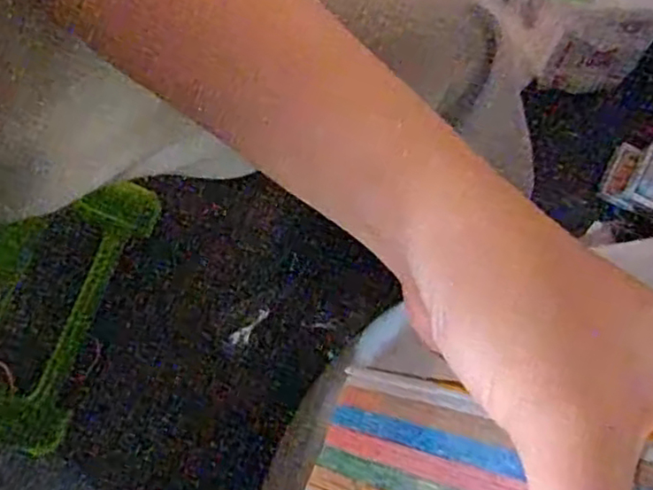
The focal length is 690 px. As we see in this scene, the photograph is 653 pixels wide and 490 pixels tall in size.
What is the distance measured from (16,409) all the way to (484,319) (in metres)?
0.298

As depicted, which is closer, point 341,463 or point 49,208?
point 341,463

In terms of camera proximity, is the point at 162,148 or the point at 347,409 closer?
the point at 347,409

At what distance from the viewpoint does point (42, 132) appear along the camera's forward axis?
36.5 cm

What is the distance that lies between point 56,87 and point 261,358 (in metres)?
0.190

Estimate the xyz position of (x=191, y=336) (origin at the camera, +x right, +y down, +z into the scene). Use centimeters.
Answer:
(-8.0, 5.3, 40.2)

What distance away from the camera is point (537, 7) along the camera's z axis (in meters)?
0.635

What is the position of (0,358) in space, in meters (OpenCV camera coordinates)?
(-0.181, 0.062, 0.374)

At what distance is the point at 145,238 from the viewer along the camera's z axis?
1.298 ft

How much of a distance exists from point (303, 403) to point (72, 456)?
12.9 cm

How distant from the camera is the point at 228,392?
1.320ft

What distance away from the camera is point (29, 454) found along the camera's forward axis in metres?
0.365

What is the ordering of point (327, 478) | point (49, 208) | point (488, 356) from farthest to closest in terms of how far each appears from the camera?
point (49, 208) → point (327, 478) → point (488, 356)

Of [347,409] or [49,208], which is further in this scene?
[49,208]

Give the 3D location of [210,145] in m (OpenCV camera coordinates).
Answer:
(-0.066, -0.055, 0.378)

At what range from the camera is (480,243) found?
0.179 metres

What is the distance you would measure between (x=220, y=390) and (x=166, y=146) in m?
0.143

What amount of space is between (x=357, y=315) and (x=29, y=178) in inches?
7.83

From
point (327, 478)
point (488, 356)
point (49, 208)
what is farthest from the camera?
point (49, 208)

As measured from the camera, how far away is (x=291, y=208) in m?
0.396

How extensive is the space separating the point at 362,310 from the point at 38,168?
0.650 ft

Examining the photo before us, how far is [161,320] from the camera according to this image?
0.400 meters

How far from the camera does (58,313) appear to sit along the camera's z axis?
388mm
